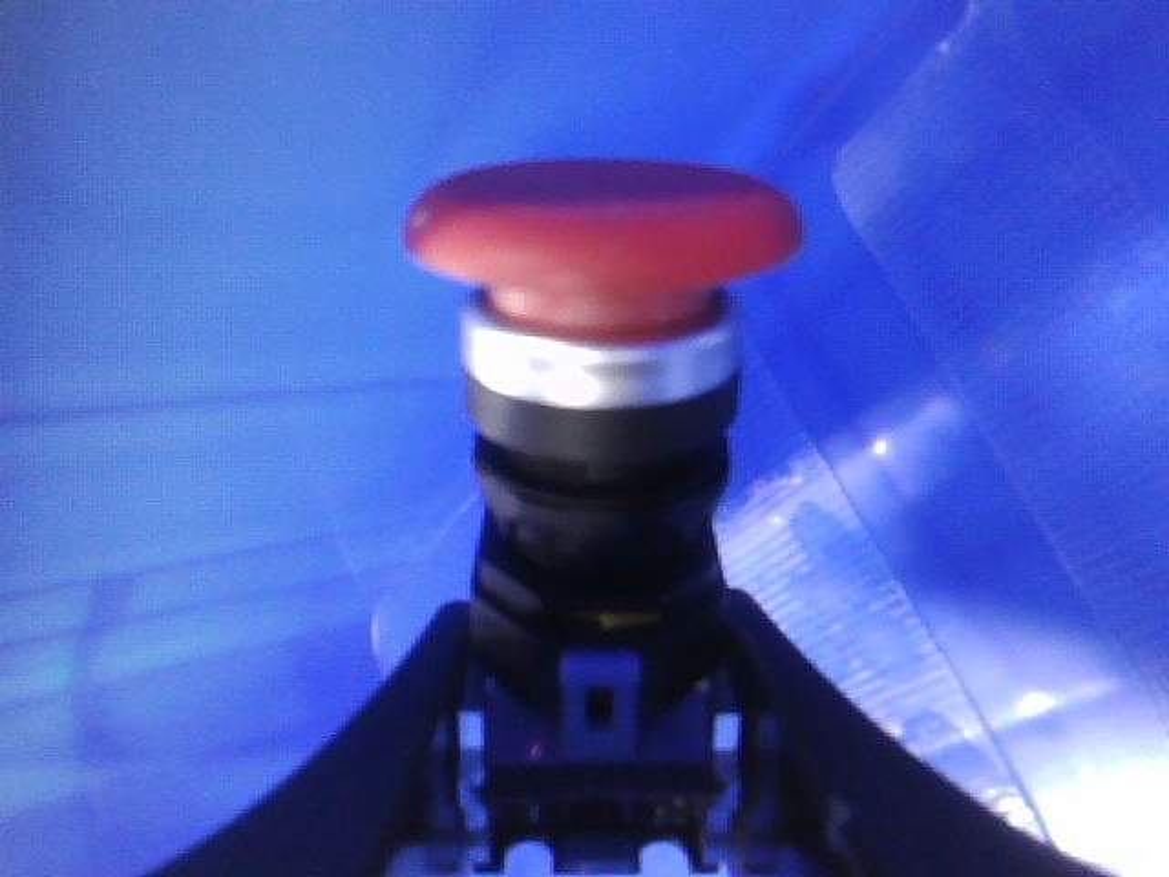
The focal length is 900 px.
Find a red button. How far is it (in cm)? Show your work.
Position in the image: (598, 251)
Edges: (410, 250), (795, 250)
Size in pixels = 795 - 410 = 385 px
Actual size ≈ 3.6 cm
Distance = focal length * actual size / size in pixels = 900 * 3.6 / 385 = 8.4 cm
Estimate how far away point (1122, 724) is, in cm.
11.6
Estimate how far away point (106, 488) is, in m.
0.152
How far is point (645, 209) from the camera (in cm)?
7.9
